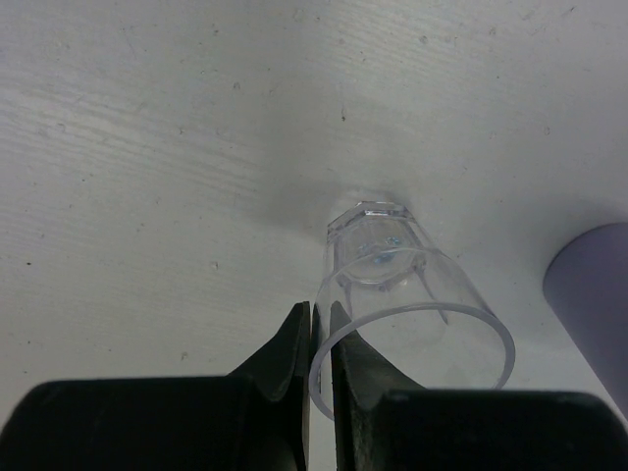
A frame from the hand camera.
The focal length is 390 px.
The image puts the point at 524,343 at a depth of 23.4 centimetres.
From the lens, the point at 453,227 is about 18.5 centimetres away.
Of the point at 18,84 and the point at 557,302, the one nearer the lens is the point at 18,84.
